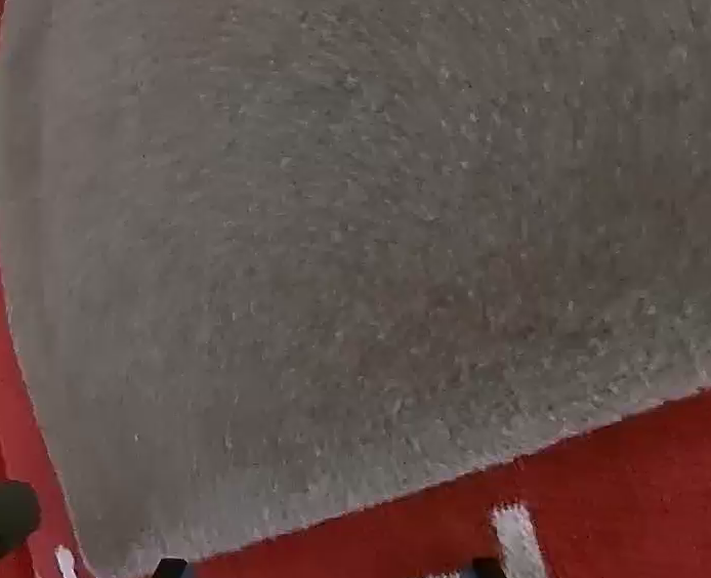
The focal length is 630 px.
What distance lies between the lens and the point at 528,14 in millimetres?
96

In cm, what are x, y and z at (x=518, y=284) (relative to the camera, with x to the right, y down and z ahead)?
(2.6, -0.1, 9.8)

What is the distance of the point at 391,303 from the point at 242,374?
44 mm

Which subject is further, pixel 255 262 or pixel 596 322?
pixel 255 262

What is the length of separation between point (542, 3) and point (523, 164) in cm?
2.9

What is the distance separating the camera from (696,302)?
8.1 centimetres

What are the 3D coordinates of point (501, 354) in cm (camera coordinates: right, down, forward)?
(2.3, 1.0, 9.8)

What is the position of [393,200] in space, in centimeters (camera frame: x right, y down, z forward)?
(0.7, -1.6, 11.4)

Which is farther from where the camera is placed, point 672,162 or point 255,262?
point 255,262

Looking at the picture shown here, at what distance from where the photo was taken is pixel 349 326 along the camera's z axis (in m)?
0.118

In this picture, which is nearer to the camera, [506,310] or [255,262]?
[506,310]

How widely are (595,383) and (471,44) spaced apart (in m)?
0.060

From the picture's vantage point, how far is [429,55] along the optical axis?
10.8cm

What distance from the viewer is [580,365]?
90 mm

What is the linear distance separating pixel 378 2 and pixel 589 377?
79mm

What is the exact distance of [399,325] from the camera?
111mm

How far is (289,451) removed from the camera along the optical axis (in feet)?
0.426

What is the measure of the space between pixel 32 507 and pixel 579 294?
18.8 cm

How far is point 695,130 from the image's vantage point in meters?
0.082

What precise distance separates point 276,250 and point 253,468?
50mm

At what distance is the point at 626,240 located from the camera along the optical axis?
8.8 cm
